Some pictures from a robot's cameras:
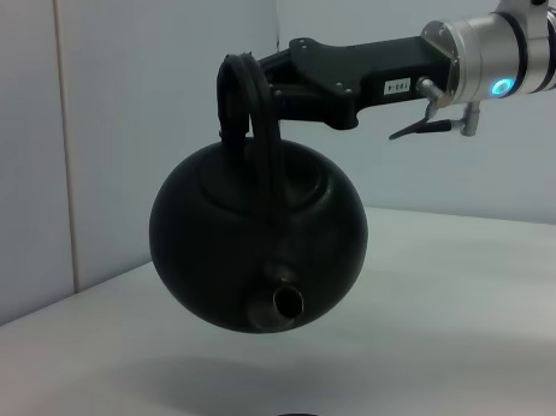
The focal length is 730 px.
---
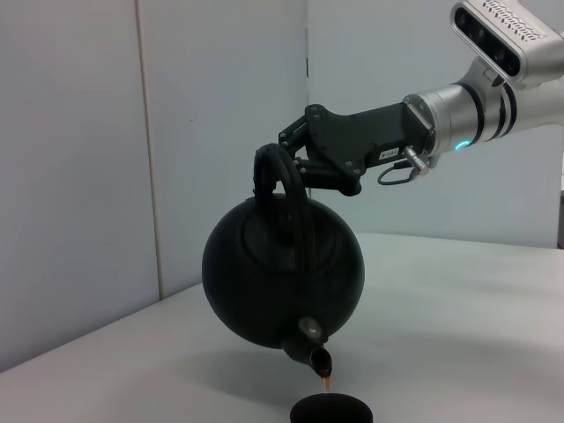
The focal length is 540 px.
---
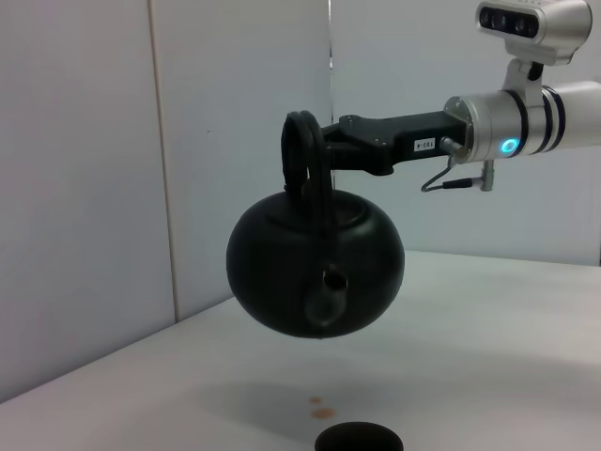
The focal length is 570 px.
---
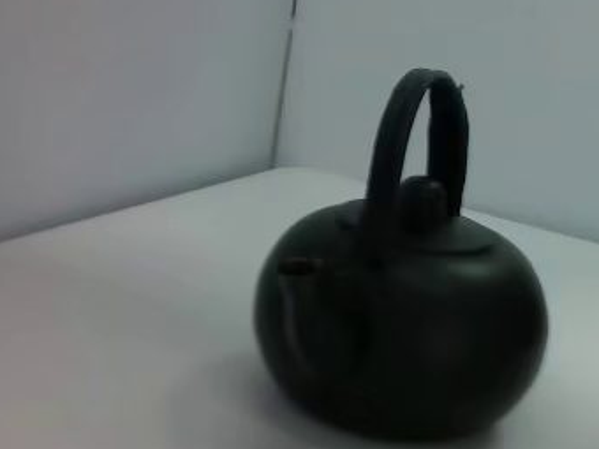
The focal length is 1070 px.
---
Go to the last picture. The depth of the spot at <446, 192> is 18.7 inches.
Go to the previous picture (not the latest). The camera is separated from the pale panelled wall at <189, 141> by 25.4 inches.
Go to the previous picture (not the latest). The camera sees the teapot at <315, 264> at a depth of 13.8 inches.
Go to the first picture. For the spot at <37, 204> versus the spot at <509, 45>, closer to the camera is the spot at <509, 45>.
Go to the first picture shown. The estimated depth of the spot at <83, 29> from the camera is 24.5 inches.
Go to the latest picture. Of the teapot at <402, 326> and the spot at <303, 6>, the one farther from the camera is the spot at <303, 6>.
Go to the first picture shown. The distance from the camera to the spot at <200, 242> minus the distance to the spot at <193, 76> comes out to -15.8 inches.
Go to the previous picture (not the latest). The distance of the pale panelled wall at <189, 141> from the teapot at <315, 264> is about 13.5 inches.
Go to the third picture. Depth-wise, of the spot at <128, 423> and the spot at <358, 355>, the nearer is the spot at <128, 423>.
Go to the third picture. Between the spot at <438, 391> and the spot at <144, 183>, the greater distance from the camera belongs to the spot at <144, 183>.
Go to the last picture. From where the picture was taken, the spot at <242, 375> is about 20.1 inches away.
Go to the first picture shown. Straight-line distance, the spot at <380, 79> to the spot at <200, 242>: 5.8 inches.
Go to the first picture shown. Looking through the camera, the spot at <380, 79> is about 17.0 inches away.
